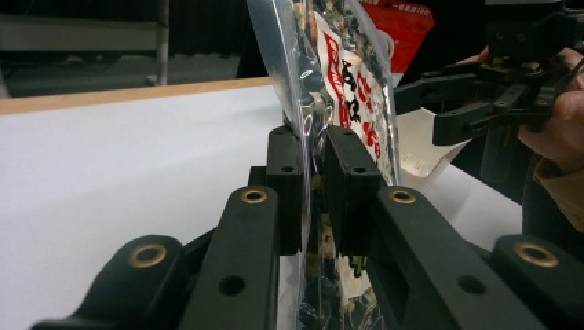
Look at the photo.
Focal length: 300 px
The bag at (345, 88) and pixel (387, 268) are 8.5 cm apart.
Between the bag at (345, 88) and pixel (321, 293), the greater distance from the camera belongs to the bag at (345, 88).
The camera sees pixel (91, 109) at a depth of 38.9 cm.
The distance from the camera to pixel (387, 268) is 7.9 cm.
